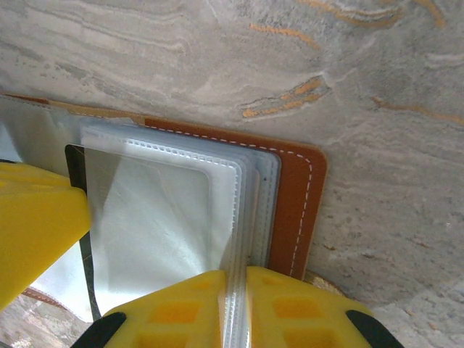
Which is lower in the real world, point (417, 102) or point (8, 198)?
point (417, 102)

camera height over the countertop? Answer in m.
0.077 meters

